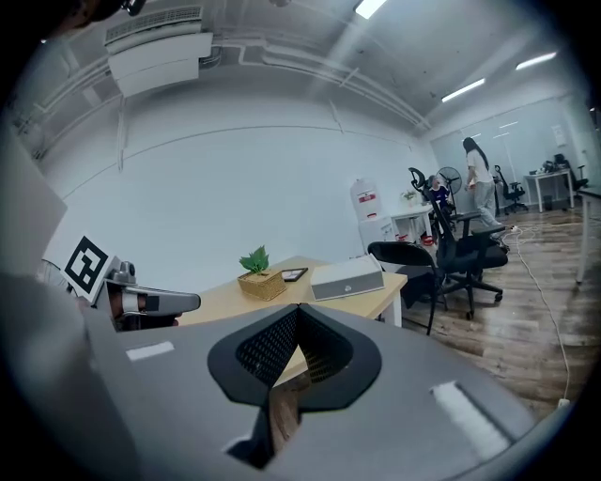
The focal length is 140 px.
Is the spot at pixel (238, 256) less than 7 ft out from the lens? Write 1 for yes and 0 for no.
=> 1
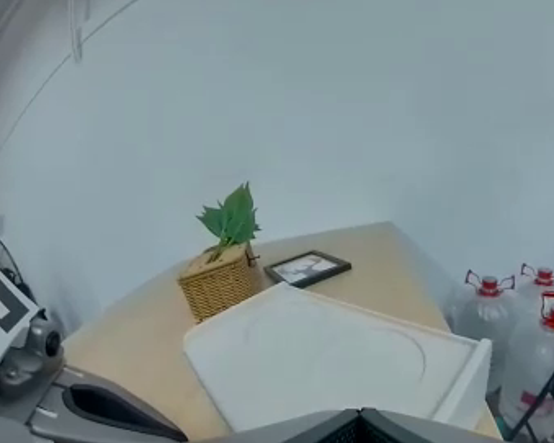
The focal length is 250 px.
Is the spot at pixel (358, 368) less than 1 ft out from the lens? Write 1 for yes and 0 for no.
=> 1
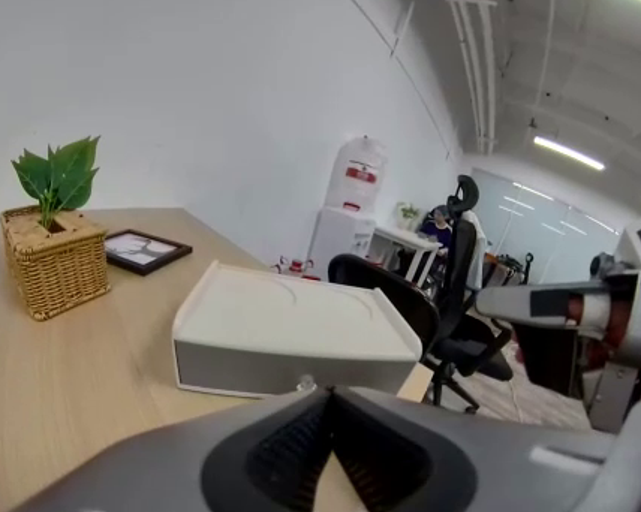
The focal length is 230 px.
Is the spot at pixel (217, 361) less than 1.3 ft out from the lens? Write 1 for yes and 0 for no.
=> 1
